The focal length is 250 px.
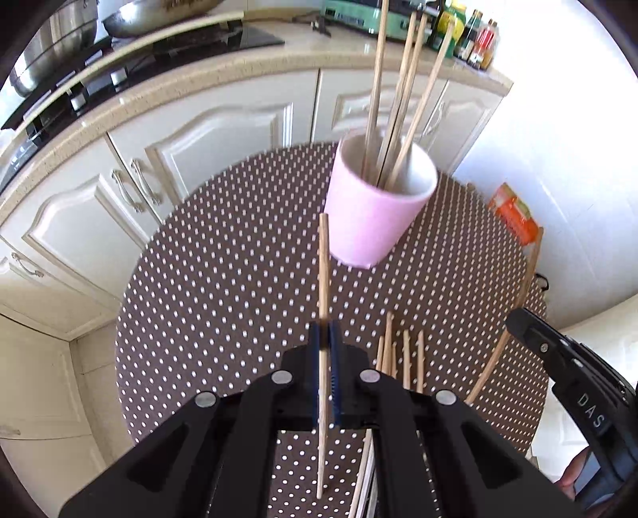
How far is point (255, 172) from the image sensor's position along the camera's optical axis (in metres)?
0.282

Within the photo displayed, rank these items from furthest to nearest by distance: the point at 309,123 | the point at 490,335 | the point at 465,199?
the point at 309,123
the point at 465,199
the point at 490,335

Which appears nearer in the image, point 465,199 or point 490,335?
point 490,335

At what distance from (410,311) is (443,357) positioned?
62mm

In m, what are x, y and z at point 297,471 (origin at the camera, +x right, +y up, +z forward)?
(-0.021, -0.180, 0.159)

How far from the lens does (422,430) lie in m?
0.064

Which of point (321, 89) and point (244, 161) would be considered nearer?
point (244, 161)

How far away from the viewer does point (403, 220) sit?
0.174 m

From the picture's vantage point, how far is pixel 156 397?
168 mm

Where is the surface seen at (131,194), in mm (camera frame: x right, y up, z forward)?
(-394, 150, 382)

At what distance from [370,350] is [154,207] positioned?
1.726 feet

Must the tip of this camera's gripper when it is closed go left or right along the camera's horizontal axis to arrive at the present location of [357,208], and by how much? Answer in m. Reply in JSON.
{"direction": "right", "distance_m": 0.026}

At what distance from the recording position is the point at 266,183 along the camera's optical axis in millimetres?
276

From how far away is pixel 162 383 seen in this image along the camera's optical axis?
0.173 m

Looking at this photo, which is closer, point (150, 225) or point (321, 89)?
point (321, 89)

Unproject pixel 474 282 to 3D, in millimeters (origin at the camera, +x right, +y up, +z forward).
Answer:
(188, -20, 257)

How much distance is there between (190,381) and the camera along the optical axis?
0.591 ft

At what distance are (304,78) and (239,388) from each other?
1.606ft

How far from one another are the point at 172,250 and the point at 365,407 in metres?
0.243

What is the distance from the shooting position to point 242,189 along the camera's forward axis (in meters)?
0.270

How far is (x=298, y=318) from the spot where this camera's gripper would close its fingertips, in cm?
9.2

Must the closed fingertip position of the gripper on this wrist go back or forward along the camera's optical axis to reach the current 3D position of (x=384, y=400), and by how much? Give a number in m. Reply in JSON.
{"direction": "back", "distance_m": 0.064}

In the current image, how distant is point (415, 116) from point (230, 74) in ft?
1.019

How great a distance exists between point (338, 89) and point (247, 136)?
213 mm

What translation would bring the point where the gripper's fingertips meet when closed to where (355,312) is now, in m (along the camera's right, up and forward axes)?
(0.033, -0.009, 0.098)

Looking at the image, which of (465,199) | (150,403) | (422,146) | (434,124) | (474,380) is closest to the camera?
(150,403)

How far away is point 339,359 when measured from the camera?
89mm
